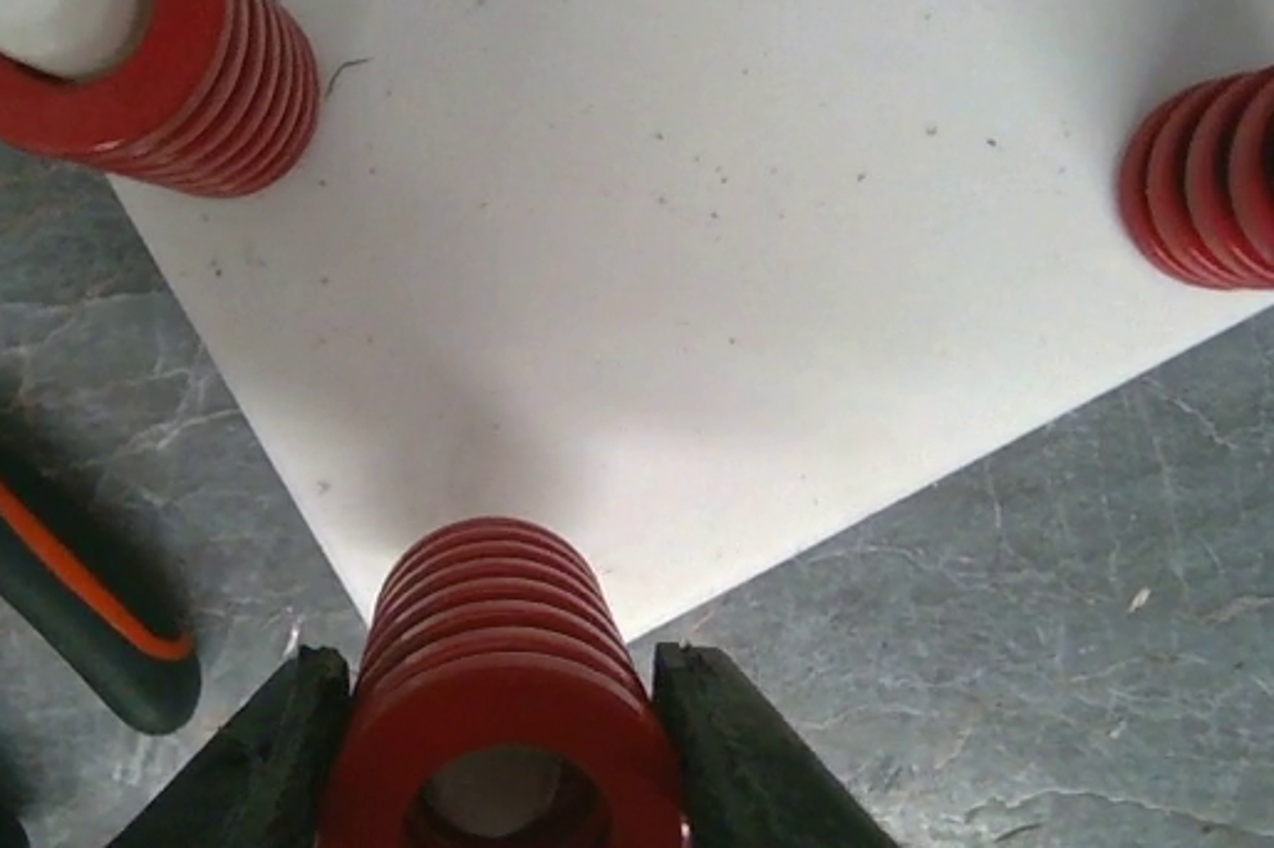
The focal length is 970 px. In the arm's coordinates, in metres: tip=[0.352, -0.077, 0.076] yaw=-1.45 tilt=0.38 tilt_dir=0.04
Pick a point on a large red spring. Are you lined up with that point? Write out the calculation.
Large red spring: at (496, 680)
Going straight down, the gripper lands at: (523, 745)
Offset right in the picture ≈ -0.003 m
Offset up in the picture ≈ 0.012 m
Picture right, in the arm's axes = (cos(yaw), sin(yaw)) = (cos(-1.45), sin(-1.45)) = (0.121, -0.993)
Picture up, in the arm's axes = (-sin(yaw), cos(yaw)) = (0.993, 0.121)
Move = offset right × picture right + offset up × picture up = -0.003 × (0.121, -0.993) + 0.012 × (0.993, 0.121) = (0.012, 0.004) m
Target = tip + move = (0.352, -0.077) + (0.012, 0.004) = (0.364, -0.073) m
Length of the move = √(0.012² + 0.004²) = 0.013 m
Lined up (within 0.02 m)? 0.013 < 0.02, so yes
